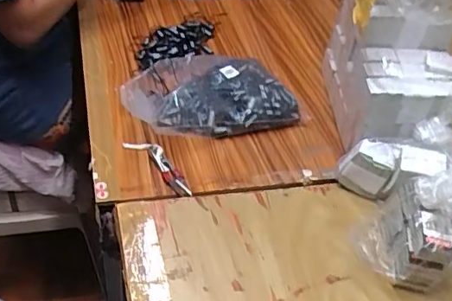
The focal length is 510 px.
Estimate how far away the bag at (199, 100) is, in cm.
79.7
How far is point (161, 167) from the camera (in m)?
0.70
